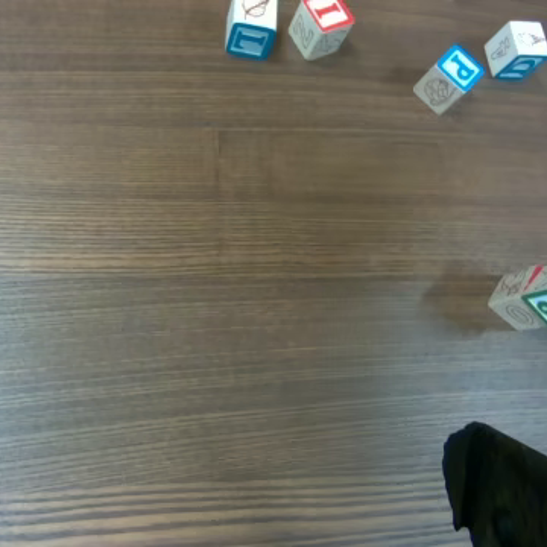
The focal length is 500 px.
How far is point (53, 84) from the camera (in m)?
0.32
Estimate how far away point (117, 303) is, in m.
0.29
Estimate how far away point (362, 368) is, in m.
0.31
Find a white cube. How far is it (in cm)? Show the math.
Location: (321, 25)
Opposite edges: (289, 30), (348, 30)
Size in pixels = 348 - 289 = 59 px
True size ≈ 4.3 cm
Distance = focal length * true size / size in pixels = 500 * 4.3 / 59 = 36.4 cm
